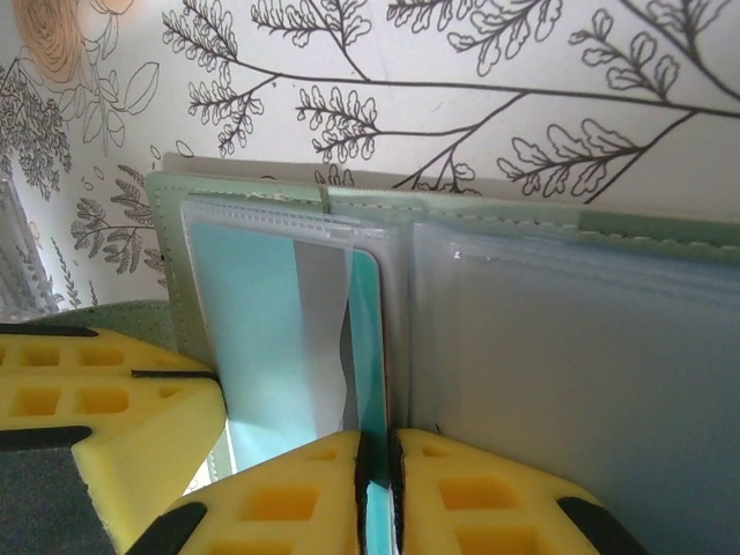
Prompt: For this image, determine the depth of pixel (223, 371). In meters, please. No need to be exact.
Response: 0.12m

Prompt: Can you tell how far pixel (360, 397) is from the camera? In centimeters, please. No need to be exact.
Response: 9cm

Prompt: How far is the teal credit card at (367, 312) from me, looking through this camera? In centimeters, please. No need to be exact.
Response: 8cm

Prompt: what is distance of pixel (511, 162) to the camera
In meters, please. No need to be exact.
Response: 0.07m

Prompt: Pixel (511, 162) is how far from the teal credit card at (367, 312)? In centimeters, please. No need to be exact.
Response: 3cm

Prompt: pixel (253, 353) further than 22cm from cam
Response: no

